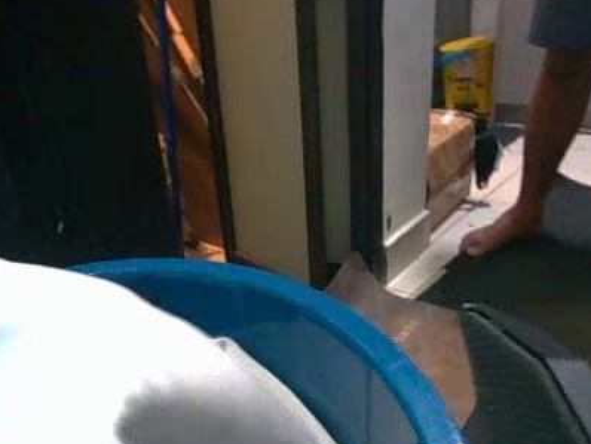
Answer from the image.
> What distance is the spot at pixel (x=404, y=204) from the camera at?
50.5in
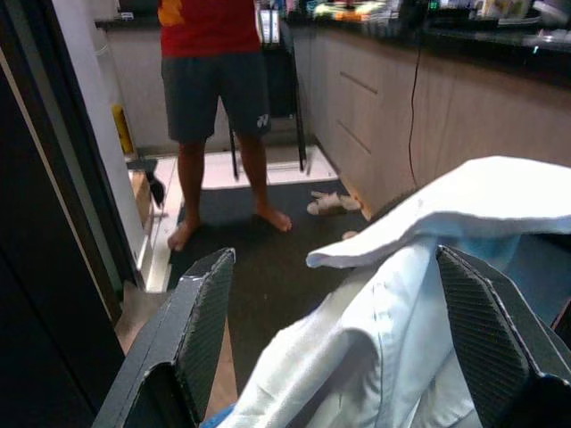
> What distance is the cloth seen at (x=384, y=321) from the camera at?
5.5in
